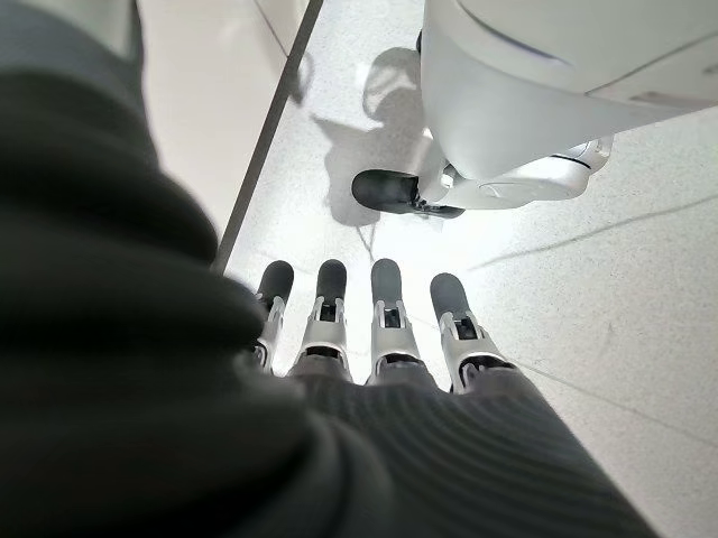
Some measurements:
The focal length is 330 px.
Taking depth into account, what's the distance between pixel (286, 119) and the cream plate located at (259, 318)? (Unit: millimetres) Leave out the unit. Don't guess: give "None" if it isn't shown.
None
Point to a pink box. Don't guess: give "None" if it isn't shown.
None
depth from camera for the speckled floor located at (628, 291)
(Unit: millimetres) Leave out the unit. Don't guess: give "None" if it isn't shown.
455
